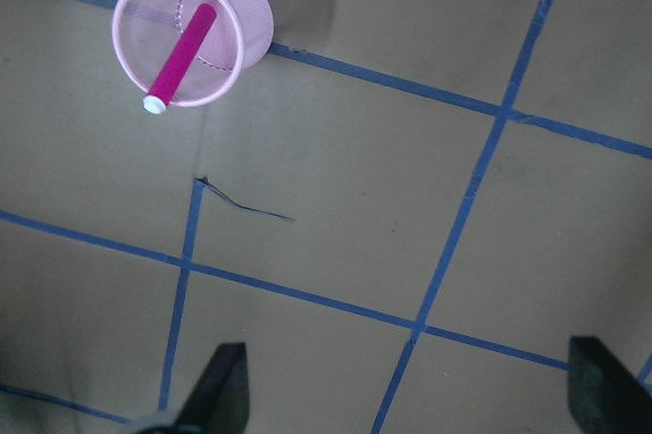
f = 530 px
### The pink pen, left or right of the fingertips, and how much in centimeters? Tell me briefly.
14.0 cm to the left, more or less.

### How far must the jaws travel forward to reach the level of the pink pen in centimeters? Answer in a sentence.
It's 18.2 cm.

### Up or down, going by the wrist camera, to point the end effector at the pink pen? Tell me briefly.
Up.

